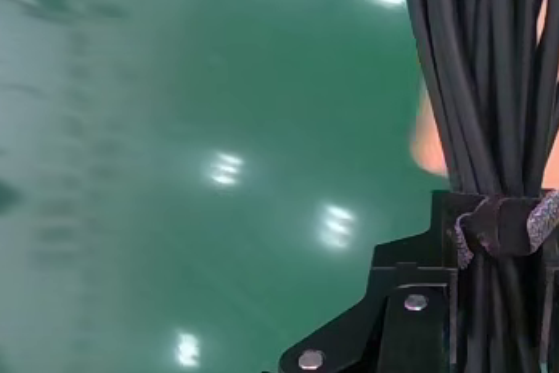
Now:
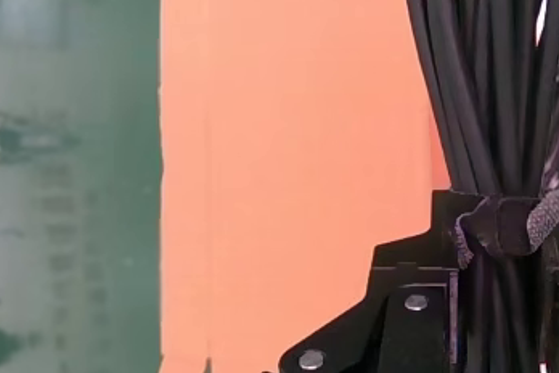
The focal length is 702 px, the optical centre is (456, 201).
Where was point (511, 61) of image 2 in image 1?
moved
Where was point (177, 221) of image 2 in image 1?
hidden
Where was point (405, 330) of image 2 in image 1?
on the gripper
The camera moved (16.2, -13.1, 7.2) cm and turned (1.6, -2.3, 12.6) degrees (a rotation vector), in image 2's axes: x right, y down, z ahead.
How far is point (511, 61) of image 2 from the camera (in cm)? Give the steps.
In image 1: it moved, so can't triangulate
Depth by eye: about 14.4 cm
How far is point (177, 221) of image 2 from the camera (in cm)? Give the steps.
In image 1: hidden, so can't triangulate
Depth by eye: about 47.4 cm
